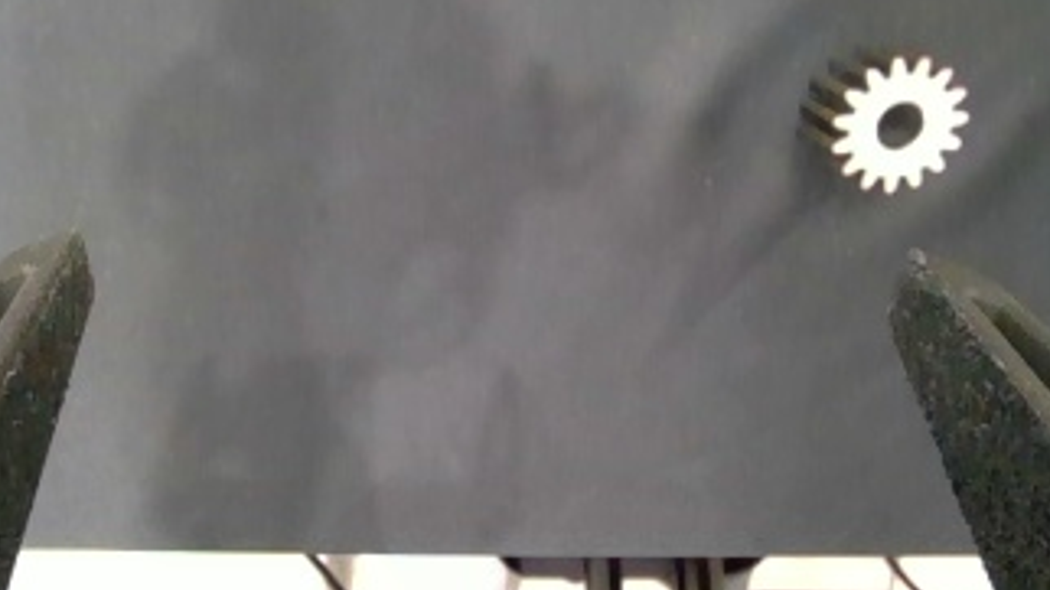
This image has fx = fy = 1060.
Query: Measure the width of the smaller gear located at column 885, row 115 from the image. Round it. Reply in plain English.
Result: Maybe 5 cm.
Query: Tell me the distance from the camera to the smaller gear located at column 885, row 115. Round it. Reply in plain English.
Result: It's 33 cm away.
